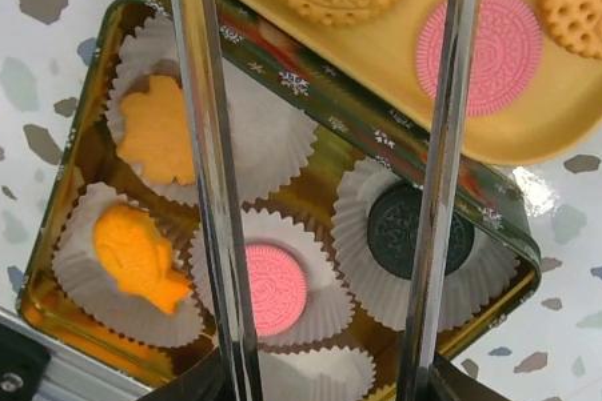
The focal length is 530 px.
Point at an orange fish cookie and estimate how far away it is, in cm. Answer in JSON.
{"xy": [136, 257], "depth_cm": 25.1}
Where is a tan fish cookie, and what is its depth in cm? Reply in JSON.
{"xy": [156, 128], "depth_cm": 20.7}
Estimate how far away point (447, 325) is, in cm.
23.0
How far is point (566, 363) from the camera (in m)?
0.280
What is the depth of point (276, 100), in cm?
20.7
